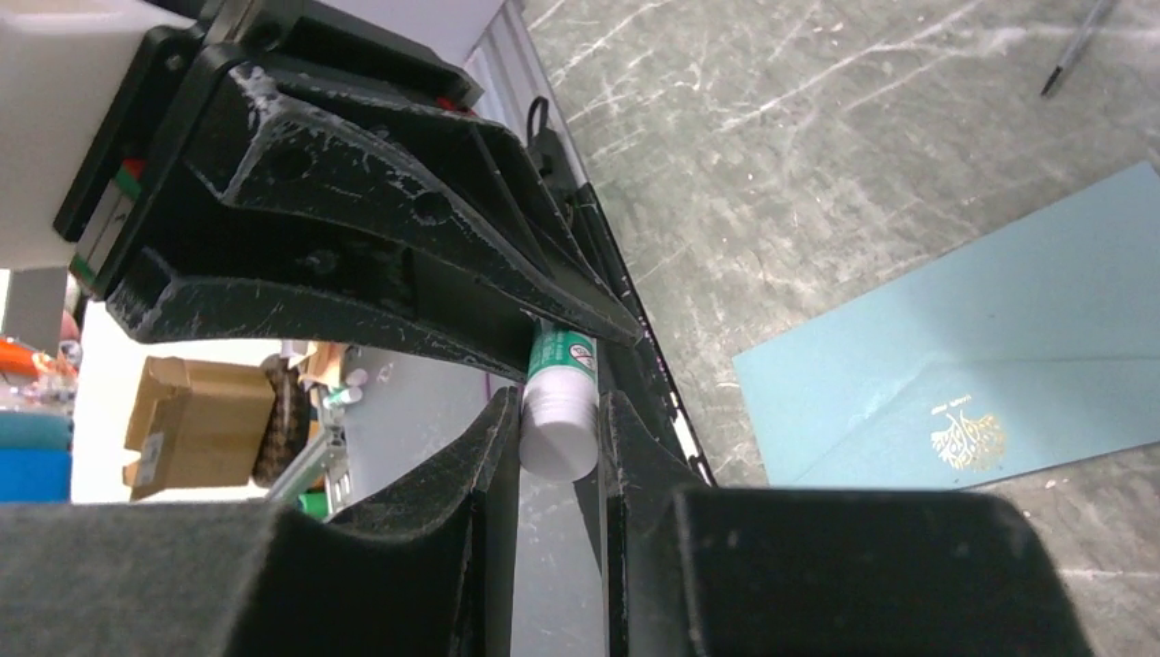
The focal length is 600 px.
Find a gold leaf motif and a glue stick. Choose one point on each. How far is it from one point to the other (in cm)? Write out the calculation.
Gold leaf motif: pixel (969, 445), depth ≈ 28.5 cm
Glue stick: pixel (557, 424), depth ≈ 13.4 cm
Offset across the image ≈ 19.4 cm
Depth offset = 28.5 - 13.4 = 15.1 cm
Straight-line distance = sqrt(offset across the image^2 + depth offset^2) = sqrt(19.4^2 + 15.1^2) = 24.6 cm
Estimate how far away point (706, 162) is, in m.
0.42
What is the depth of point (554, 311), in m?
0.16
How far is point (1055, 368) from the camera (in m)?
0.27
